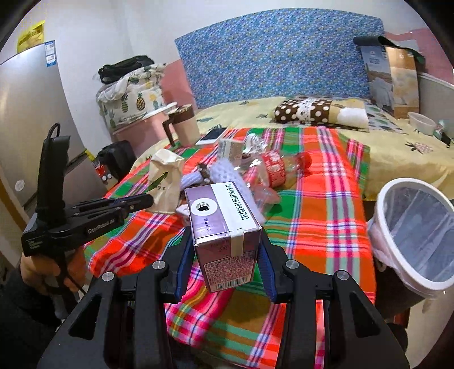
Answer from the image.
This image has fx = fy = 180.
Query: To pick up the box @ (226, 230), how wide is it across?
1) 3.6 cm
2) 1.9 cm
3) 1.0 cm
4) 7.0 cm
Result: 1) 3.6 cm
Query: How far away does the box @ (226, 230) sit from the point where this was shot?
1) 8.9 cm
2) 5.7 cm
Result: 1) 8.9 cm
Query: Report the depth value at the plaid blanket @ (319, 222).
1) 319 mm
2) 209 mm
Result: 2) 209 mm
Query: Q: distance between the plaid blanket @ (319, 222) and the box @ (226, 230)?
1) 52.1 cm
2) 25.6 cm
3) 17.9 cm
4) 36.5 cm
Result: 3) 17.9 cm
